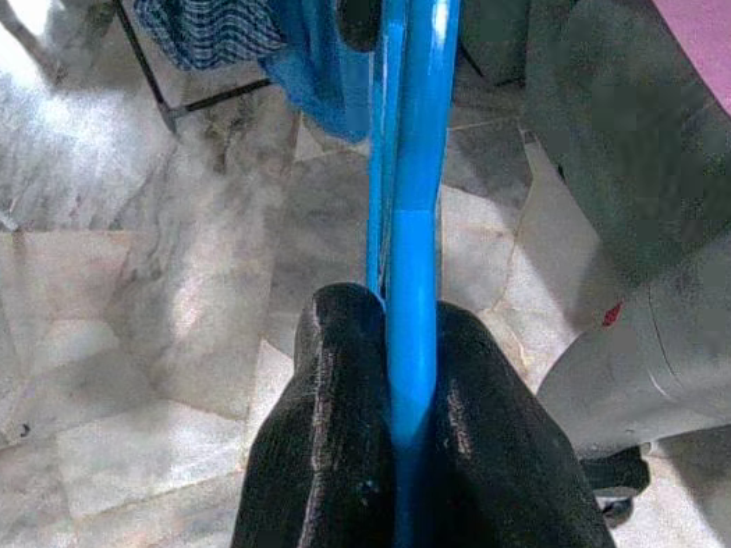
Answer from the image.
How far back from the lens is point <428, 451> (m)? Somewhere near 0.067 meters.
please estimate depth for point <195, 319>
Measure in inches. Roughly 38.0 inches from the viewpoint.
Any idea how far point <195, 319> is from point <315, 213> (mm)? Looks like 299 millimeters.
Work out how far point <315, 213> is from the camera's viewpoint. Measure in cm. It's about 108.3 centimeters away.
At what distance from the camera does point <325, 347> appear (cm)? About 7.3 centimeters from the camera.
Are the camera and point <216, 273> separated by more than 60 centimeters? Yes.
